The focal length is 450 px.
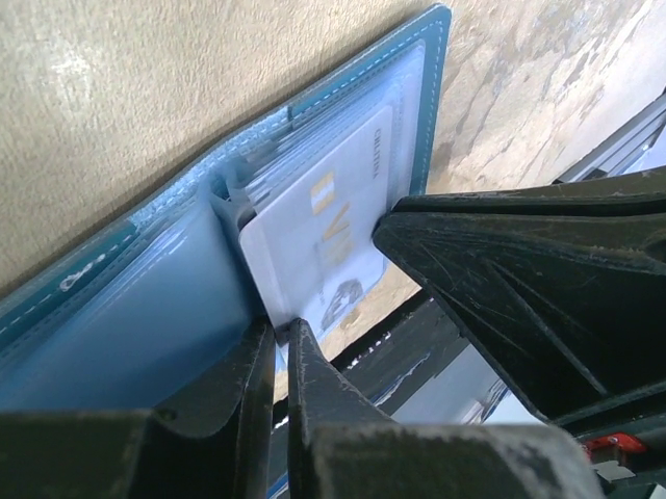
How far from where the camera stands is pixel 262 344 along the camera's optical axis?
4.55 inches

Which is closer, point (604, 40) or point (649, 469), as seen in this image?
point (649, 469)

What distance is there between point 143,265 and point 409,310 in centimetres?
18.5

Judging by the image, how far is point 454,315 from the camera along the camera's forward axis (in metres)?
0.146

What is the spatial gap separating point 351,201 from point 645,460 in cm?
10.5

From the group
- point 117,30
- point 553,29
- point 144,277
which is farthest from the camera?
point 553,29

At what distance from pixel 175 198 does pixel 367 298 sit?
0.428ft

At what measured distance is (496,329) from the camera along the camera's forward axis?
14.3cm

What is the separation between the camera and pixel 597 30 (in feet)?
0.791

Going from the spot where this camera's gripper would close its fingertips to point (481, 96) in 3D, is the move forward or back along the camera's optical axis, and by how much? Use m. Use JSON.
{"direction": "forward", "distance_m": 0.038}

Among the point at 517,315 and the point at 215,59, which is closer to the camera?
the point at 215,59

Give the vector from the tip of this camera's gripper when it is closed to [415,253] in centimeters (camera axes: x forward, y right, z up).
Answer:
(0.1, 4.4, 2.4)

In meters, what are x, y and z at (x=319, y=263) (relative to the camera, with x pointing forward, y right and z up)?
(0.141, -0.004, -0.004)

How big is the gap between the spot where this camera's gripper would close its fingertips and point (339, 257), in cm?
3.0

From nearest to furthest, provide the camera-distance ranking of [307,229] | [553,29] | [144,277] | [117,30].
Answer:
[117,30]
[144,277]
[307,229]
[553,29]

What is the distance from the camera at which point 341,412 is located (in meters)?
0.075

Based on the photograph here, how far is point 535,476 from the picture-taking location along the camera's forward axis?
3.1 centimetres

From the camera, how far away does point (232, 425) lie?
6.6 centimetres

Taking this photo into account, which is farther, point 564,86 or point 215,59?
point 564,86

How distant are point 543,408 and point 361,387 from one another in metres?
0.136

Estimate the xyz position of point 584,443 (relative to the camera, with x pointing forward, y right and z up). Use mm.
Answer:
(130, 71, -55)

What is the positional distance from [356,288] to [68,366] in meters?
0.103

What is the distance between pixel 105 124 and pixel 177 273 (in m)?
0.040

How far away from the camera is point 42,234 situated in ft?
0.271

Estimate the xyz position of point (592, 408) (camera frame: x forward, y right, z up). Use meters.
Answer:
(0.126, 0.071, -0.044)

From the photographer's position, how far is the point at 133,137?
3.40 inches

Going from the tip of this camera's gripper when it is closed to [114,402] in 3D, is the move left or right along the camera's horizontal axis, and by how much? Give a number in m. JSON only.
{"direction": "left", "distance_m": 0.040}
